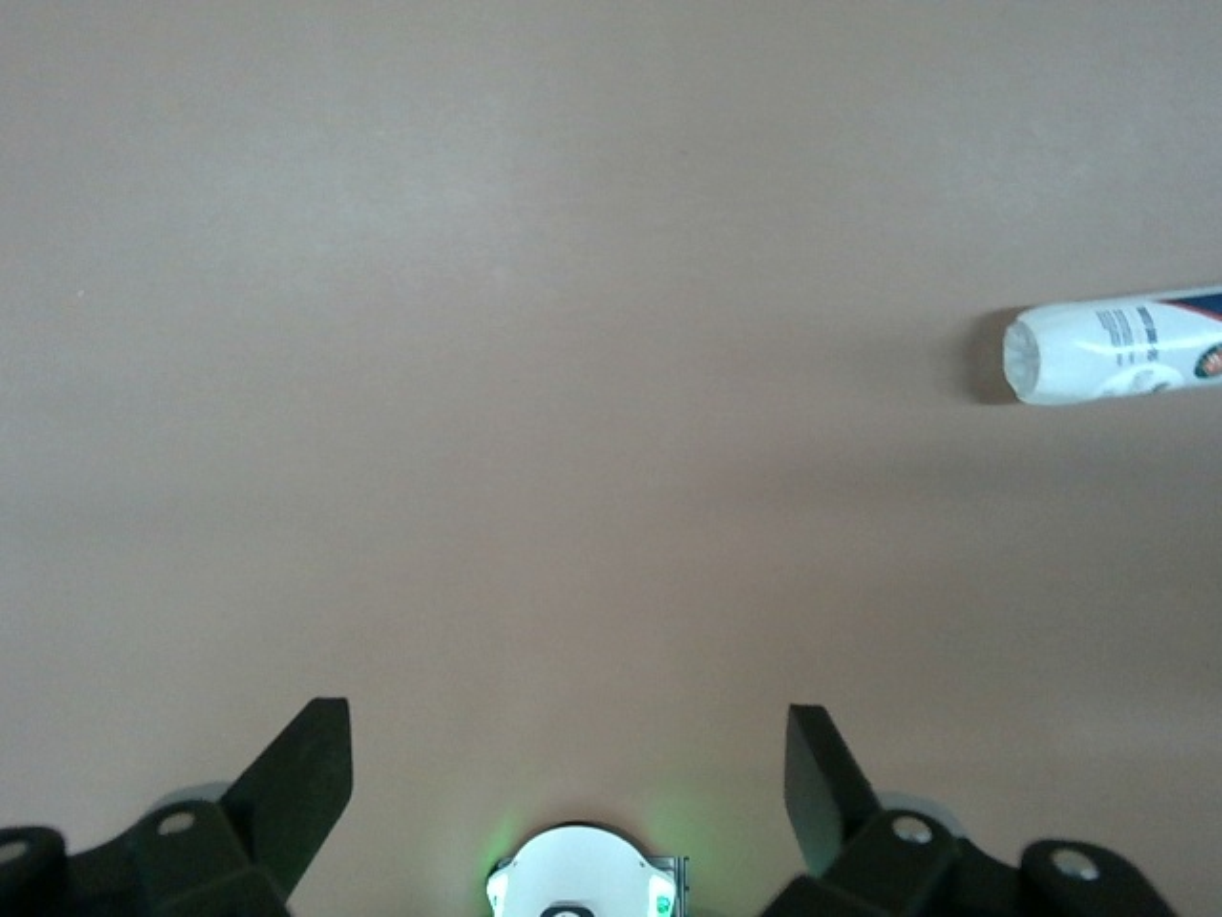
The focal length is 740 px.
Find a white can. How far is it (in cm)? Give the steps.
Location: (1131, 344)
Edge pixels: (1109, 298), (1119, 397)
Span in pixels = √((1119 − 1109)² + (397 − 298)²) = 100 px
Physical span ≈ 7.2 cm
Distance from the camera = focal length × physical span ÷ span in pixels = 740 × 7.2 ÷ 100 = 53.3 cm
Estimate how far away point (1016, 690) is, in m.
0.667
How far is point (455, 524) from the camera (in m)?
0.645
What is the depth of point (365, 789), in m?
0.726
